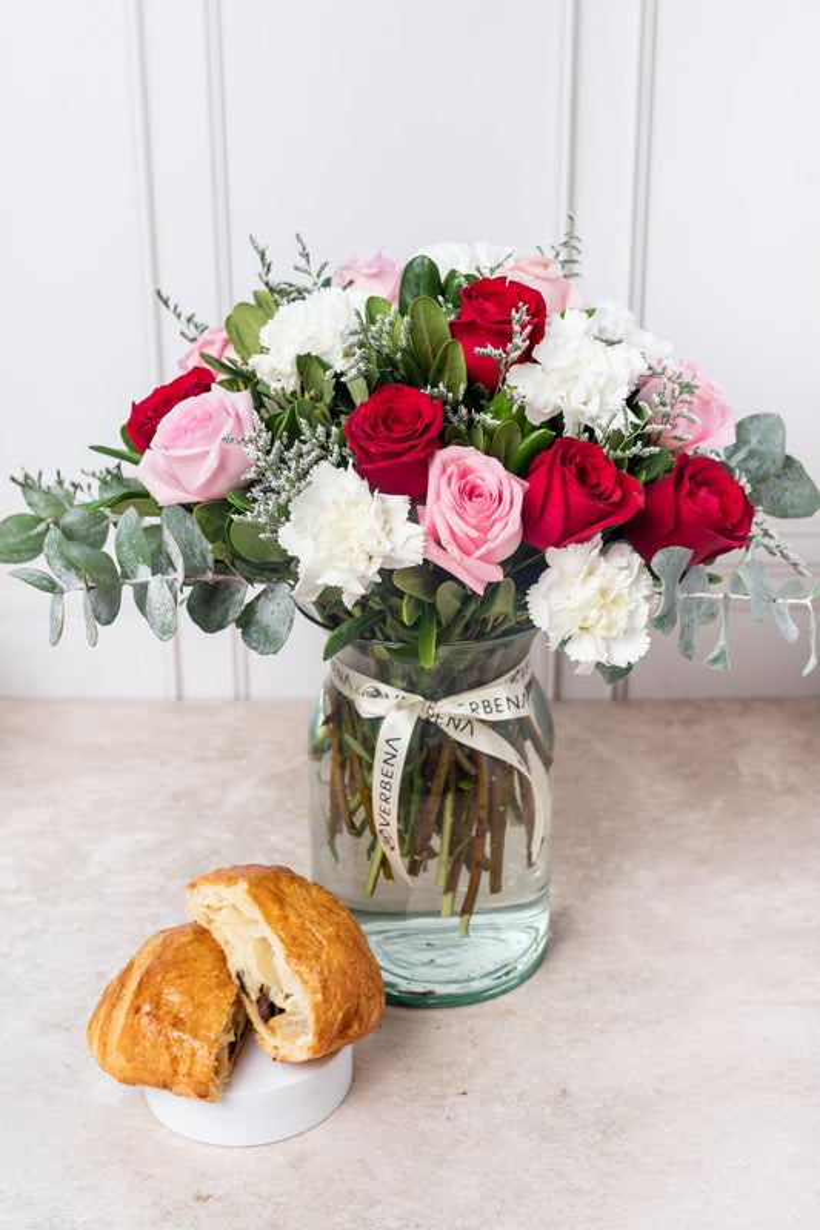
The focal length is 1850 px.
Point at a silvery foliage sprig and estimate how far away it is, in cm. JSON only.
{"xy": [286, 469], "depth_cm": 90.4}
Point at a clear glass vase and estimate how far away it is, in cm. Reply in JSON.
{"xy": [436, 814], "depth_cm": 99.4}
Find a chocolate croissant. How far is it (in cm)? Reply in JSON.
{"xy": [291, 958], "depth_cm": 90.4}
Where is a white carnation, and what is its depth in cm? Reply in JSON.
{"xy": [348, 534], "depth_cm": 87.8}
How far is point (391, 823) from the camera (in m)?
0.980
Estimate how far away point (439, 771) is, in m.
0.988
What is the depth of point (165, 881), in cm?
115.9
